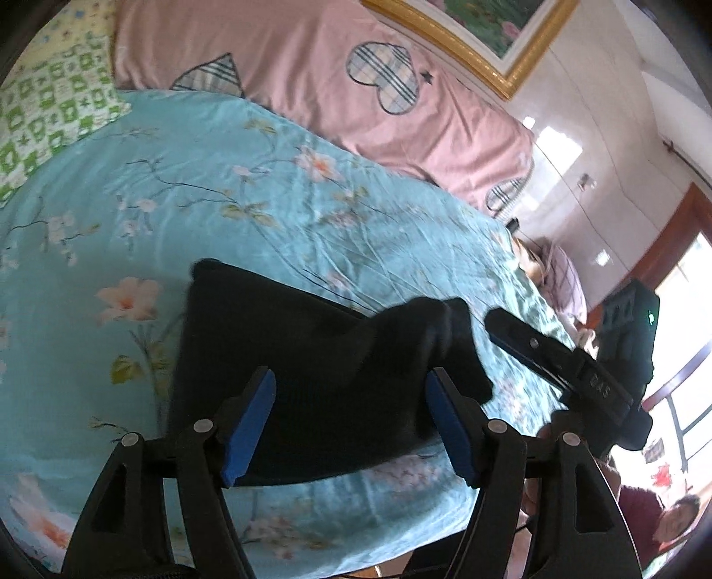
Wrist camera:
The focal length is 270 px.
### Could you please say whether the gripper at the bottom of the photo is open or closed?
The gripper is open.

### Checking: how far is the point at (145, 150) from my camera right now? Measure in centimetres.
roughly 29.0 cm

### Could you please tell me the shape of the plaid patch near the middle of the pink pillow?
A heart shape

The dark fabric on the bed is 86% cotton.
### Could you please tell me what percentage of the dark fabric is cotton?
86%

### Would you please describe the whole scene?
A dark piece of fabric lies on a bed covered with a turquoise floral sheet, with pink and green-patterned pillows at the far side. Black gripper jaws with blue pads reach in from the bottom, and another black gripper device is visible at the right. A gold-framed picture hangs on the pale wall, and there is a bright window on the right.

